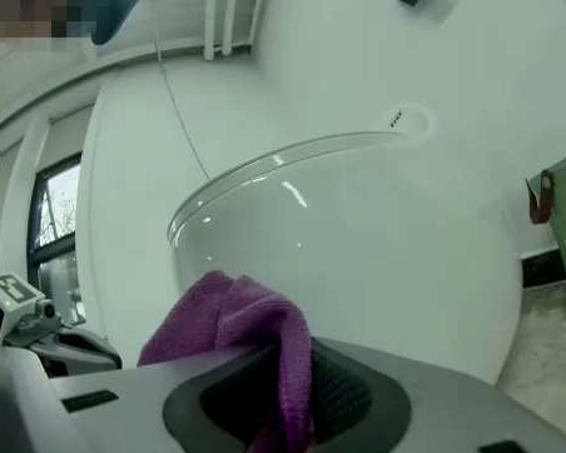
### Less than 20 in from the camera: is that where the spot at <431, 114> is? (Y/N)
Y

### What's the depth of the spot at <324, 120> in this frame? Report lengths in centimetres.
About 108.7 cm.

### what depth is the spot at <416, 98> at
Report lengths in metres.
The depth is 0.563 m.

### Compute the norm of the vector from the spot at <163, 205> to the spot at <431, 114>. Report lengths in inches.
Roughly 45.7 in in a straight line.

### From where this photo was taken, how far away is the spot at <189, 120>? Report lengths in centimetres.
I'd say 121.2 cm.

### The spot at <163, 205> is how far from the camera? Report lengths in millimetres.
Approximately 957 mm.

